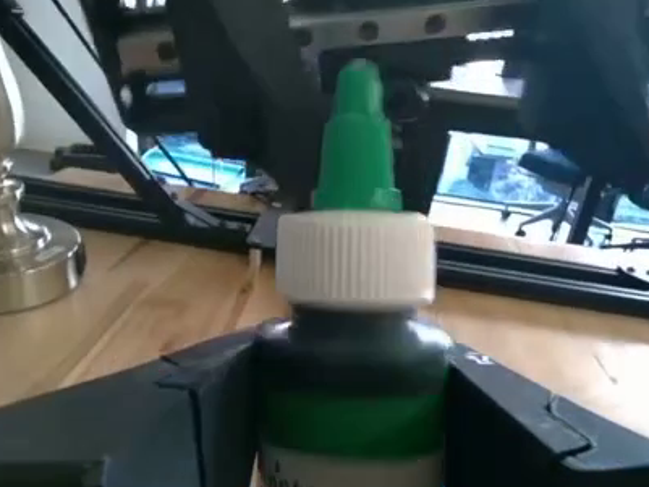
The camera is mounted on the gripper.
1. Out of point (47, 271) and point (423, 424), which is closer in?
point (423, 424)
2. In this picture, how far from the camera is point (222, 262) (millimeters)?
497
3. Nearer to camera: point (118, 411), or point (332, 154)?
point (118, 411)
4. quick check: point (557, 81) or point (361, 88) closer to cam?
point (361, 88)
